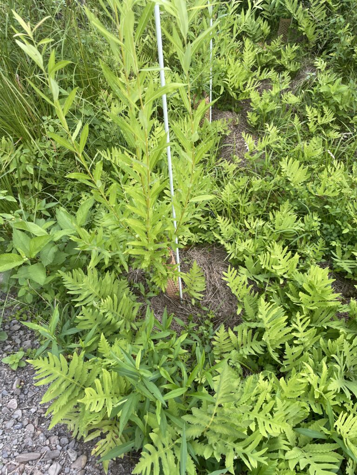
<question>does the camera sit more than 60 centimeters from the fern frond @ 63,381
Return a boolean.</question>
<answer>True</answer>
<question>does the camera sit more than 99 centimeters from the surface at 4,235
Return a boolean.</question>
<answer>True</answer>
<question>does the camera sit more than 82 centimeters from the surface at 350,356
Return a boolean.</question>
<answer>True</answer>
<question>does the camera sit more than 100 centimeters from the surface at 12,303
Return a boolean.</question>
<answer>True</answer>
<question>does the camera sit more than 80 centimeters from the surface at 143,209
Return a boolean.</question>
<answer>True</answer>
